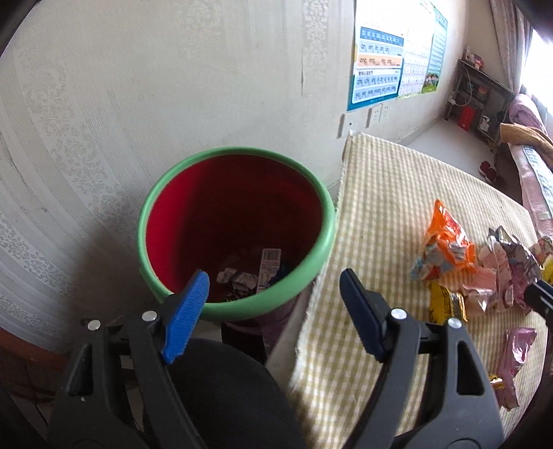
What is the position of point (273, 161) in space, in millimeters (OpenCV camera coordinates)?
(-3, -81, 304)

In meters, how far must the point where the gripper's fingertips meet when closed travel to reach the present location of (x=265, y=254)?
0.290

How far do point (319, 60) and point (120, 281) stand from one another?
74.3 cm

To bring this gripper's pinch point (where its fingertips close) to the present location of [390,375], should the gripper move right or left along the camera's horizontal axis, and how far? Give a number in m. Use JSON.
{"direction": "right", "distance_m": 0.033}

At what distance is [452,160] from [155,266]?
67.50 inches

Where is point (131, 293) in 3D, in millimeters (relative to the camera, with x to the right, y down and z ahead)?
(-412, 218, 480)

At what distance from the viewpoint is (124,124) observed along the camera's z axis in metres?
0.252

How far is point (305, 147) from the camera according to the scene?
22.70 inches

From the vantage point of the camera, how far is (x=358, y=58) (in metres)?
0.452

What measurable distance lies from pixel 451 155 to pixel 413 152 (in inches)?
52.12

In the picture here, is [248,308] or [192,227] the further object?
[192,227]

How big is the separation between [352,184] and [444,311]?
0.212 m

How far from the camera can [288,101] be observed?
0.433 metres

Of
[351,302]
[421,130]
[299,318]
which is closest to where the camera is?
[351,302]

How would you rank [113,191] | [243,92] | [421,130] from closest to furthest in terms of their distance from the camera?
1. [113,191]
2. [243,92]
3. [421,130]

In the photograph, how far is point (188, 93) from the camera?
29.3cm

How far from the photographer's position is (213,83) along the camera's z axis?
305 mm

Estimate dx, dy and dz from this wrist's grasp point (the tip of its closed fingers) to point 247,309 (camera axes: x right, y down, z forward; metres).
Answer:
(-0.023, 0.044, 0.038)

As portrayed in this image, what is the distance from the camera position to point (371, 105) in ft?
2.105

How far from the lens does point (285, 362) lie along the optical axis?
15.9 centimetres

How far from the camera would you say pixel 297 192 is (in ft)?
0.996

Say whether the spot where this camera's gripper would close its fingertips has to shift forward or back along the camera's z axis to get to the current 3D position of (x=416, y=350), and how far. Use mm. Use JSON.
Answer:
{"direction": "back", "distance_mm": 82}

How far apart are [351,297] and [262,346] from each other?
0.462 meters

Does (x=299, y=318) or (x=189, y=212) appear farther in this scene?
(x=189, y=212)

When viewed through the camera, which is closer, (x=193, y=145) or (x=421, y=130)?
(x=193, y=145)

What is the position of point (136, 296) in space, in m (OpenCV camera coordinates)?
(-0.411, 0.236, 0.500)

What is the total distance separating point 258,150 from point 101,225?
342 mm
